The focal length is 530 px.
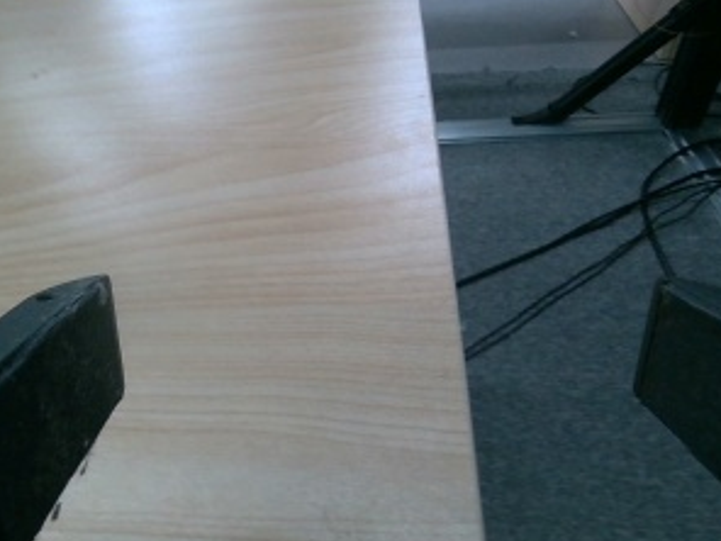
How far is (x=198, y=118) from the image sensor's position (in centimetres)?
24.0

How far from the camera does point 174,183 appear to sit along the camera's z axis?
0.207 m

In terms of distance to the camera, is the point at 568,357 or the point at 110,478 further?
the point at 568,357

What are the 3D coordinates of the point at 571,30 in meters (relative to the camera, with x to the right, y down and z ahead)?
(0.646, -0.739, 1.646)

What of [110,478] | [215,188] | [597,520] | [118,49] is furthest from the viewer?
[597,520]

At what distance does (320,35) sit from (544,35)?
159.1 centimetres

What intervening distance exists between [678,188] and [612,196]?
0.426 feet

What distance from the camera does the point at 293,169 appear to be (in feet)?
0.676

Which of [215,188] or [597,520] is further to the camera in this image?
[597,520]

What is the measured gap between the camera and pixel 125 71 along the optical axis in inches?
11.11

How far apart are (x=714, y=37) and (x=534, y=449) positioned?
919mm

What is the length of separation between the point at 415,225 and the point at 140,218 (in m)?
0.102

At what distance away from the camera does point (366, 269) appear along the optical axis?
0.166m

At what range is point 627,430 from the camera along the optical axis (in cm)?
79.7

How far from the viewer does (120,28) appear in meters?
0.328

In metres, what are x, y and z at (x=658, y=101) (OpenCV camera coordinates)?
(0.693, -0.394, 1.256)

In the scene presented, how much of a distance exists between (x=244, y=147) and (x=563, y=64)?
151.9 centimetres

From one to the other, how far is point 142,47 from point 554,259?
0.889 meters

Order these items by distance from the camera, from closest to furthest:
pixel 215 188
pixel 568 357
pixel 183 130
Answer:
pixel 215 188 → pixel 183 130 → pixel 568 357

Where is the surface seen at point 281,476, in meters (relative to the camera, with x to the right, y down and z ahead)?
(-0.019, 0.048, 0.124)

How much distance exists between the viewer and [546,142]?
1277 millimetres

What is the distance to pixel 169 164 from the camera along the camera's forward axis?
0.711ft

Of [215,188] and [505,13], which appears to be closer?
[215,188]
